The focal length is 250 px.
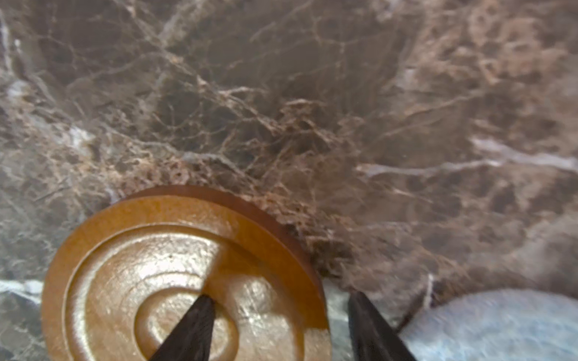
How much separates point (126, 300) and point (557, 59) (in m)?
0.162

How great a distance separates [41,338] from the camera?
0.362ft

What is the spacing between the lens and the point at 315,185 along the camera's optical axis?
9.0 cm

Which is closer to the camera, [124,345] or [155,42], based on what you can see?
[155,42]

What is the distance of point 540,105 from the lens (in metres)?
0.082

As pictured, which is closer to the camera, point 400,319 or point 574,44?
point 574,44

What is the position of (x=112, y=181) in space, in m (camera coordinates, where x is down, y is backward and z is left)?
(0.000, -0.091, 0.066)

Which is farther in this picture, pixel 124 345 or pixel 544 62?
pixel 124 345

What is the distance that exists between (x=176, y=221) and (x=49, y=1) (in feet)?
0.258

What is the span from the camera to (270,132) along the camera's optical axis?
85 mm

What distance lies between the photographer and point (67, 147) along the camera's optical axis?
0.088 m

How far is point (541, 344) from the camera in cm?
9.8

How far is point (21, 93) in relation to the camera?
8.3 centimetres

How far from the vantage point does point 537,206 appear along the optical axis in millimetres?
91

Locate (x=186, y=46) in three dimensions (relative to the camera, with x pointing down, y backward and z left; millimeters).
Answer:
(-41, -78, 34)

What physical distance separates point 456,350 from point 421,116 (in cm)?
8.1

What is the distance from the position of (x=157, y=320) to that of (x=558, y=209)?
149 mm

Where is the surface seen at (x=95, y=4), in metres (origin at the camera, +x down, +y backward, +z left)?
(-0.053, -0.075, 0.063)

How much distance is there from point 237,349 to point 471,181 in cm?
10.1

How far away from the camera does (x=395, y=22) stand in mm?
76

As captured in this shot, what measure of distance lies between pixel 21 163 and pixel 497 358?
0.190 metres
